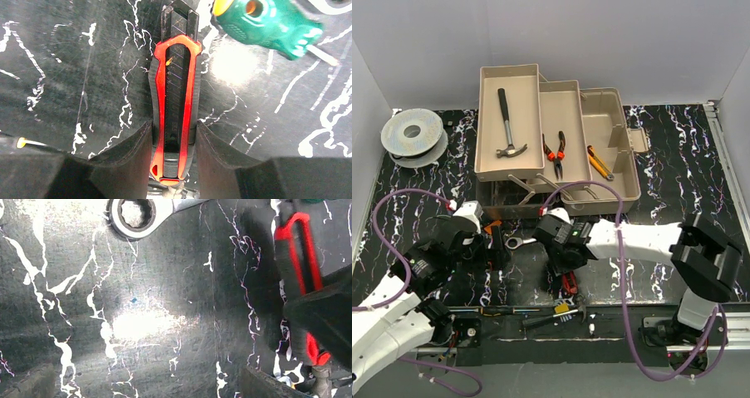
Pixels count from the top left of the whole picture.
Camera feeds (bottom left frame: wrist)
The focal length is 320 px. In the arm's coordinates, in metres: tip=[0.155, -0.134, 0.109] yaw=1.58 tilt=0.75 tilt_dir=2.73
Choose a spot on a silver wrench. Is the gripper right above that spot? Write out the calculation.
Silver wrench: at (138, 210)
Spot straight below the gripper: (101, 332)
Gap right in the picture: about 0.030 m
Gap up in the picture: about 0.088 m
Picture right, in the arm's axes = (cos(yaw), sin(yaw)) = (cos(1.58), sin(1.58)) = (-0.009, 1.000)
Picture up, in the arm's axes = (-sin(yaw), cos(yaw)) = (-1.000, -0.009)
Move = gap right * picture right + gap up * picture up = 0.030 * (-0.009, 1.000) + 0.088 * (-1.000, -0.009) = (-0.088, 0.029) m
Target = tip + move = (0.155, -0.134) + (-0.088, 0.029) = (0.067, -0.105) m
Length of the move = sqrt((-0.088)^2 + 0.029^2) = 0.093 m
Lined up (within 0.02 m)? 0.093 >= 0.02, so no
